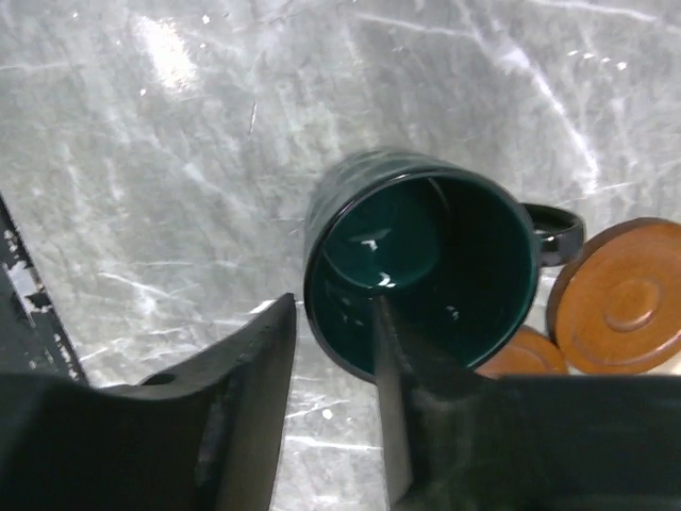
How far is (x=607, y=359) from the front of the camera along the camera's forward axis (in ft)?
0.897

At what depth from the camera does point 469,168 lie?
0.226 metres

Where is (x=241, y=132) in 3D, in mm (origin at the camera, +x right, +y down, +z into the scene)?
(-53, -60, 206)

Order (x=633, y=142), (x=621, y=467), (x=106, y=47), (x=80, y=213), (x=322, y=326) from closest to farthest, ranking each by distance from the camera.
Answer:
1. (x=621, y=467)
2. (x=322, y=326)
3. (x=106, y=47)
4. (x=80, y=213)
5. (x=633, y=142)

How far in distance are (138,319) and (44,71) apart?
0.130 metres

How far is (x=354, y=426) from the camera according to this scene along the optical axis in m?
0.281

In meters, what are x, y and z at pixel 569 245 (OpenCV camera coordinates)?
(0.091, -0.003, 0.171)

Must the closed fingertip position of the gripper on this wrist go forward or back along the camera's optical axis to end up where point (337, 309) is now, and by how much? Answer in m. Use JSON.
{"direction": "forward", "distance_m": 0.042}

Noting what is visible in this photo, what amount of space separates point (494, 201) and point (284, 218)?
0.113 meters

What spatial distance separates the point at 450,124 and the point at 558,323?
5.59 inches

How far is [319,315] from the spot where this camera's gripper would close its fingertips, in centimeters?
1.4

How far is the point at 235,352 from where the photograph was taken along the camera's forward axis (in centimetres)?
9.2

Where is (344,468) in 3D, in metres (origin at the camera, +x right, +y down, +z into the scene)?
(-0.003, 0.152, 0.293)

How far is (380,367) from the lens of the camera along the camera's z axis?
12.0cm

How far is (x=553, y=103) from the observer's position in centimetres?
21.9

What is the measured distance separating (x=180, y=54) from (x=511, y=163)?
0.576 feet

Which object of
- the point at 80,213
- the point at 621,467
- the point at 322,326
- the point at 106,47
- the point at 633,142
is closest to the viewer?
the point at 621,467

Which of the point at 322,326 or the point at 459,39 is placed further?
the point at 459,39

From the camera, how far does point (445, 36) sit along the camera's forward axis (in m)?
0.202

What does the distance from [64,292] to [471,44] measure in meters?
0.249

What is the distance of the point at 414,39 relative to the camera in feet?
0.657

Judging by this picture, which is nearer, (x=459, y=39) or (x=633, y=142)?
(x=459, y=39)

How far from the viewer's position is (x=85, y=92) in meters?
0.192

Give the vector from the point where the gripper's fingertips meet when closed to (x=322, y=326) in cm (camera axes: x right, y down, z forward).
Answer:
(-0.4, 0.9, 1.1)

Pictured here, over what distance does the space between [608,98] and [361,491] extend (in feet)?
0.980

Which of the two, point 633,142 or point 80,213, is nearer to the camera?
point 80,213

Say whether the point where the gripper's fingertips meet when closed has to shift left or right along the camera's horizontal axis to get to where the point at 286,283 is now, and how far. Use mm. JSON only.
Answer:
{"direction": "left", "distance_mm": 30}
